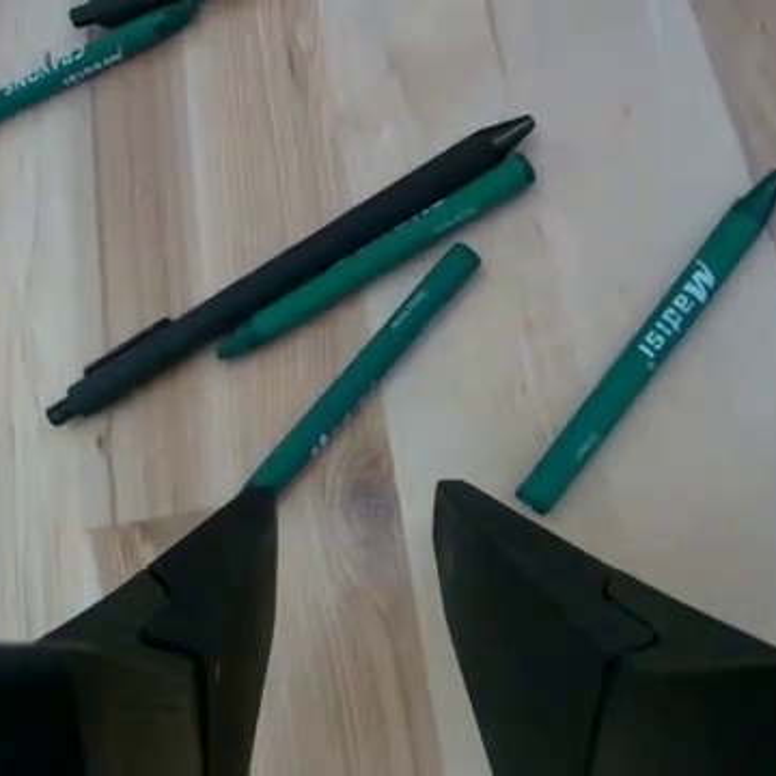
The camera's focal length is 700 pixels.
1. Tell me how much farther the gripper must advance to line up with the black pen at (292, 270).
approximately 0.079 metres
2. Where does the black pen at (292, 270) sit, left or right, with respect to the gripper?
left
